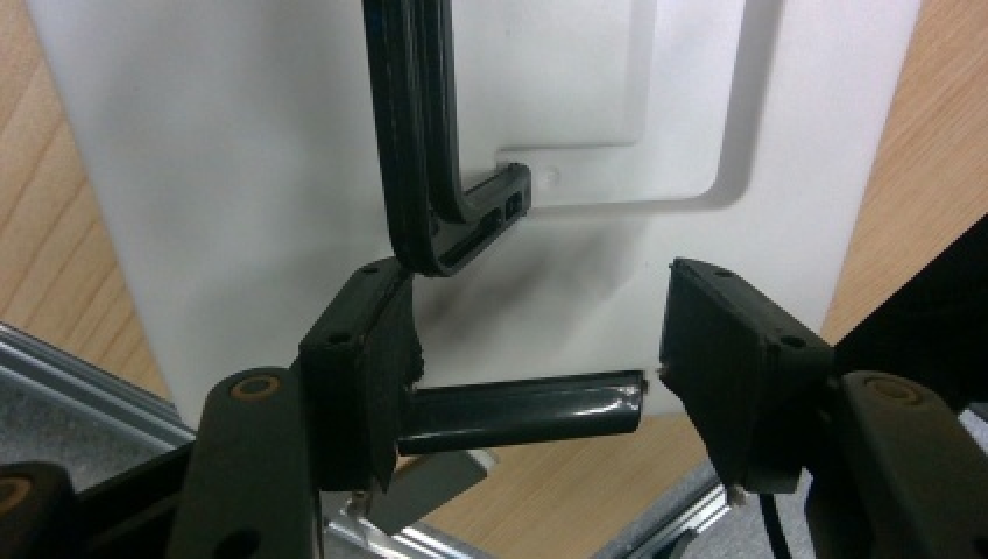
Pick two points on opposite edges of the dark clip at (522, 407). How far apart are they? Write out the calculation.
Actual size ≈ 1.7 cm
Edges: (520, 380), (526, 442)
Apparent size = √((526 − 520)² + (442 − 380)²) = 62 px
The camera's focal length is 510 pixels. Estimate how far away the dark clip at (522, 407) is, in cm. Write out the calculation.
Depth = focal length × actual size / apparent size = 510 × 1.7 / 62 = 14.0 cm
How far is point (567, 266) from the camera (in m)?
0.125
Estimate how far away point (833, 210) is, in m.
0.126
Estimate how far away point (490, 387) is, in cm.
13.3
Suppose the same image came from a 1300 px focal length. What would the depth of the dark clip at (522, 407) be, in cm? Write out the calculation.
Depth = focal length × actual size / apparent size = 1300 × 1.7 / 62 = 35.6 cm
